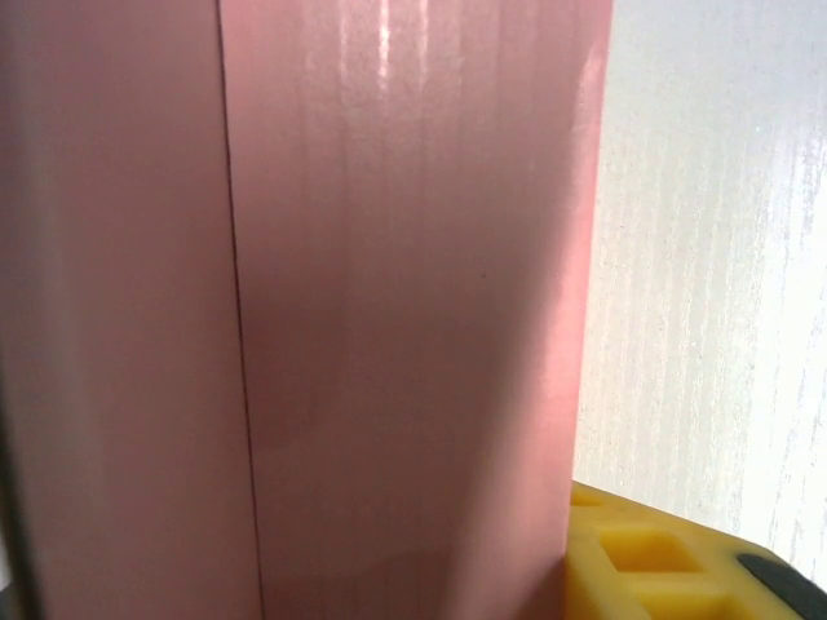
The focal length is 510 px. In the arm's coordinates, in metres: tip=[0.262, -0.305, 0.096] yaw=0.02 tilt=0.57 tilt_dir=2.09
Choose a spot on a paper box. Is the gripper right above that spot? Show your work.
Paper box: at (388, 310)
Going straight down, the gripper lands at: (420, 497)
Offset right in the picture ≈ 0.008 m (as if seen from straight overhead; perspective puts the point's pixel left of the landing spot)
Offset up in the picture ≈ 0.033 m
Picture right, in the arm's axes = (cos(yaw), sin(yaw)) = (cos(0.02), sin(0.02)) = (1.000, 0.020)
Picture up, in the arm's axes = (-sin(yaw), cos(yaw)) = (-0.020, 1.000)
Move = offset right * picture right + offset up * picture up = 0.008 * (1.000, 0.020) + 0.033 * (-0.020, 1.000) = (0.007, 0.033) m
New position = tip + move = (0.262, -0.305) + (0.007, 0.033) = (0.269, -0.272) m
Length of the move = sqrt(0.007^2 + 0.033^2) = 0.034 m
Lined up (within 0.02 m)? 0.034 >= 0.02, so no
